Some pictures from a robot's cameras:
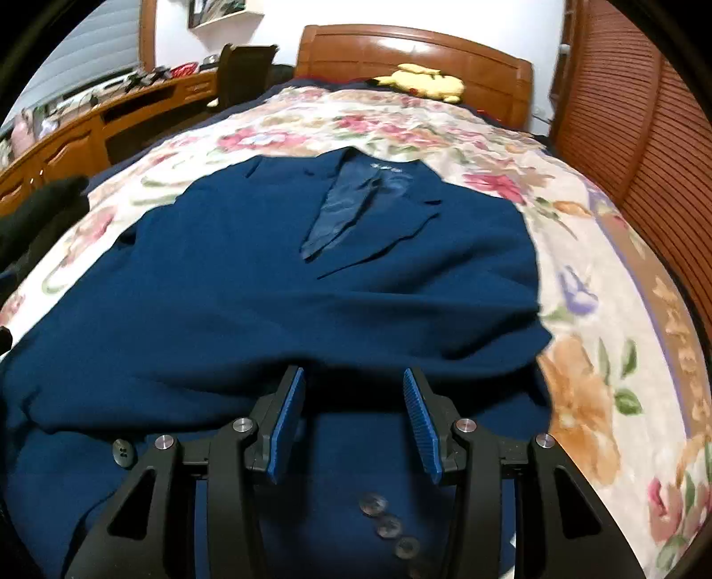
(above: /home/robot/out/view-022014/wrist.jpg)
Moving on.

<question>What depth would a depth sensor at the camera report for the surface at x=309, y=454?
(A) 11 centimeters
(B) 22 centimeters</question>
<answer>A</answer>
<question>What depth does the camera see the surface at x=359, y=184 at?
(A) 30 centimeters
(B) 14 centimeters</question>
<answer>A</answer>
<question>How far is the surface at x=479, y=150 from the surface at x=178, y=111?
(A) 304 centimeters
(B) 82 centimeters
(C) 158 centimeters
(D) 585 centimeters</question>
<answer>C</answer>
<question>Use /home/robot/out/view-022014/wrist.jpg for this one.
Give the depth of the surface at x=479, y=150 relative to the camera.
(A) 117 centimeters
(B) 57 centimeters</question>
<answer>B</answer>
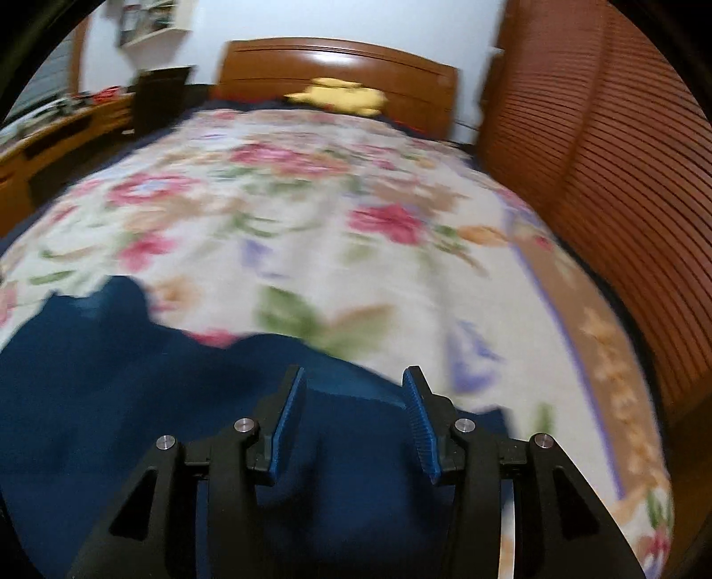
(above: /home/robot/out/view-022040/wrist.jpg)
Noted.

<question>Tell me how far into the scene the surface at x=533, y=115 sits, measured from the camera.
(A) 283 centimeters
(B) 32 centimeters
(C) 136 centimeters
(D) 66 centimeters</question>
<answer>D</answer>
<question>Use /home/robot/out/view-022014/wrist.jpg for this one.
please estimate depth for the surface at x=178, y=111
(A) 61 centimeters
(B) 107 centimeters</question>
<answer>B</answer>
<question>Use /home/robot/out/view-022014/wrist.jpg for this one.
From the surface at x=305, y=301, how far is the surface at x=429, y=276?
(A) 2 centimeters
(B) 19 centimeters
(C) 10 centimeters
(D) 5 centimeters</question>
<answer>C</answer>
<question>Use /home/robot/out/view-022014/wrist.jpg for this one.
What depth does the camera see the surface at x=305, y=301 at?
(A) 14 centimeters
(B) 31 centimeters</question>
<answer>A</answer>
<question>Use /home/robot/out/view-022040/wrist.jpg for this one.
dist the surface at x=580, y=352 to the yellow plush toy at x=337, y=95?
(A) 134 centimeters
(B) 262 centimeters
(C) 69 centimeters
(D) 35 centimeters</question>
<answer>A</answer>
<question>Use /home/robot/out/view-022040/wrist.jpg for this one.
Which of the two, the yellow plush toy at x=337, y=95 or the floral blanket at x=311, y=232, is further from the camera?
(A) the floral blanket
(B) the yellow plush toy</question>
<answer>B</answer>
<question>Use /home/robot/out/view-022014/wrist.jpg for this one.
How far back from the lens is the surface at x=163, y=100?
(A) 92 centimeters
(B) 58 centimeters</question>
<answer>A</answer>
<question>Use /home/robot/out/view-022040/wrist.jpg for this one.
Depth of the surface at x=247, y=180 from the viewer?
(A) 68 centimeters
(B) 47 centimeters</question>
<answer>B</answer>
